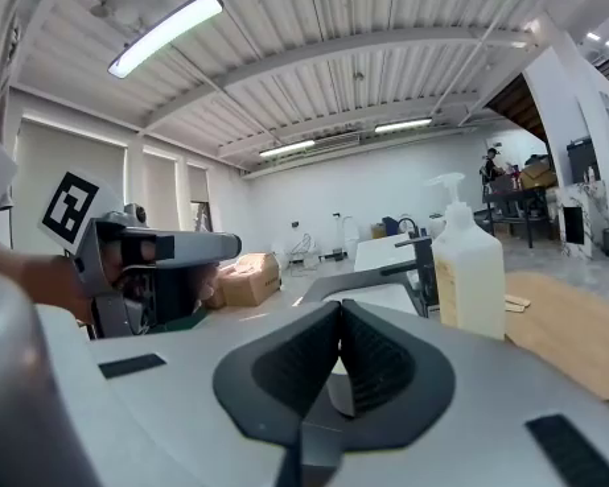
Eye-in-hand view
viewer distance to the surface at (329, 79) = 2.2 meters.
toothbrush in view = No.
camera range to the soap pump bottle = 0.2 meters.
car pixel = Not in view.
depth reading for the surface at (217, 141) = 3.6 meters.
